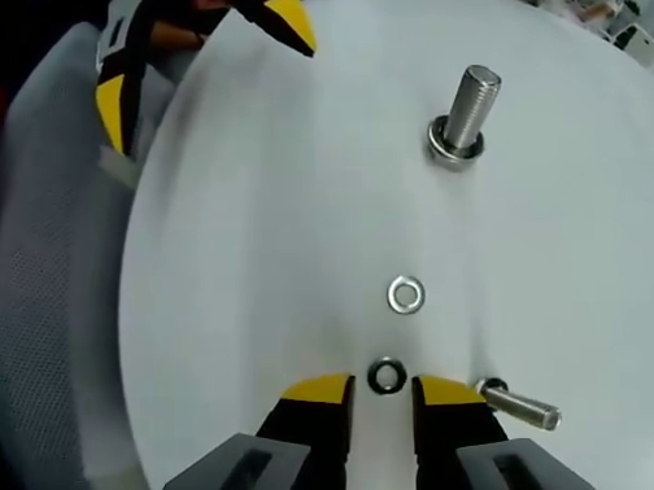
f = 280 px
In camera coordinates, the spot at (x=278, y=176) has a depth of 6.4 inches.
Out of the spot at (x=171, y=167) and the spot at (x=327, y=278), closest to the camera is the spot at (x=327, y=278).
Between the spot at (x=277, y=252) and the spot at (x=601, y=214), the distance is 9.0 inches.
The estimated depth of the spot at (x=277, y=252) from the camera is 5.8 inches.
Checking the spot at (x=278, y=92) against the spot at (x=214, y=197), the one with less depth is the spot at (x=214, y=197).
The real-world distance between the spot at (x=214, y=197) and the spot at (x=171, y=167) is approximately 2.3 inches.
